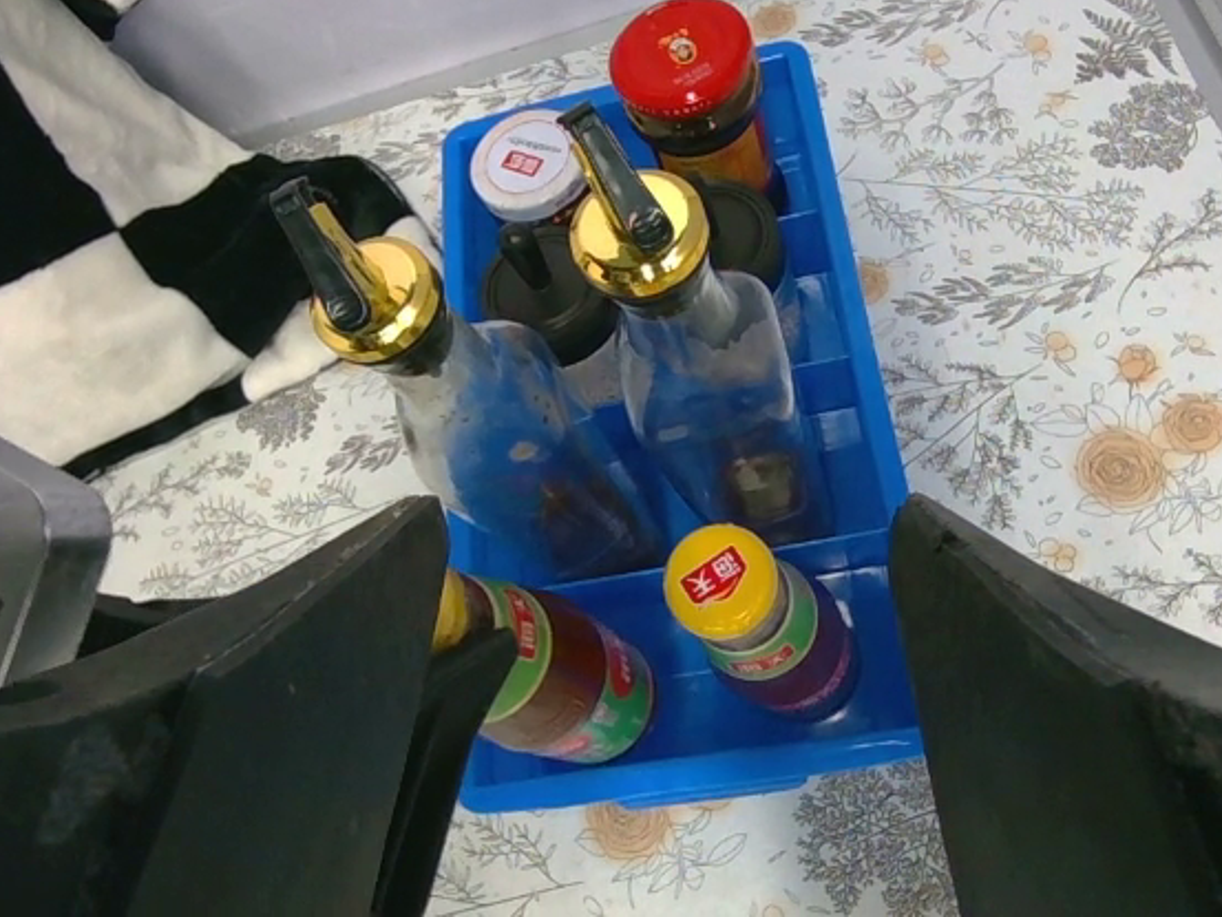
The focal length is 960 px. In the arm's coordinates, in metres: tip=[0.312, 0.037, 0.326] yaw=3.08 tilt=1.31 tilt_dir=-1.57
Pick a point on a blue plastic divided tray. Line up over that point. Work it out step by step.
Blue plastic divided tray: at (675, 772)
Where the gripper would land: (814, 702)
Error right in the image ≈ -0.055 m
Error up in the image ≈ -0.023 m
Image right, in the arm's axes = (cos(yaw), sin(yaw)) = (cos(3.08), sin(3.08)) = (-0.998, 0.062)
Image up, in the arm's axes = (-sin(yaw), cos(yaw)) = (-0.062, -0.998)
Move = error right × image right + error up × image up = -0.055 × (-0.998, 0.062) + (-0.023) × (-0.062, -0.998) = (0.056, 0.020) m
New position = tip + move = (0.312, 0.037) + (0.056, 0.020) = (0.368, 0.057) m
Length of the move = √(0.056² + 0.020²) = 0.059 m
Already lined up (within 0.02 m)? 0.059 ≥ 0.02, so no
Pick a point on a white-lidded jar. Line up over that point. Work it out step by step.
White-lidded jar: at (524, 164)
Where the gripper would land: (814, 702)
Error right in the image ≈ -0.125 m
Error up in the image ≈ 0.256 m
Image right, in the arm's axes = (cos(yaw), sin(yaw)) = (cos(3.08), sin(3.08)) = (-0.998, 0.062)
Image up, in the arm's axes = (-sin(yaw), cos(yaw)) = (-0.062, -0.998)
Move = error right × image right + error up × image up = -0.125 × (-0.998, 0.062) + 0.256 × (-0.062, -0.998) = (0.109, -0.263) m
New position = tip + move = (0.312, 0.037) + (0.109, -0.263) = (0.421, -0.226) m
Length of the move = √(0.109² + (-0.263)²) = 0.285 m
Already lined up (within 0.02 m)? 0.285 ≥ 0.02, so no
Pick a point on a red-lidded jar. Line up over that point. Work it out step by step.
Red-lidded jar: at (681, 65)
Where the gripper would land: (814, 702)
Error right in the image ≈ -0.037 m
Error up in the image ≈ 0.265 m
Image right, in the arm's axes = (cos(yaw), sin(yaw)) = (cos(3.08), sin(3.08)) = (-0.998, 0.062)
Image up, in the arm's axes = (-sin(yaw), cos(yaw)) = (-0.062, -0.998)
Move = error right × image right + error up × image up = -0.037 × (-0.998, 0.062) + 0.265 × (-0.062, -0.998) = (0.020, -0.267) m
New position = tip + move = (0.312, 0.037) + (0.020, -0.267) = (0.332, -0.230) m
Length of the move = √(0.020² + (-0.267)²) = 0.268 m
Already lined up (within 0.02 m)? 0.268 ≥ 0.02, so no
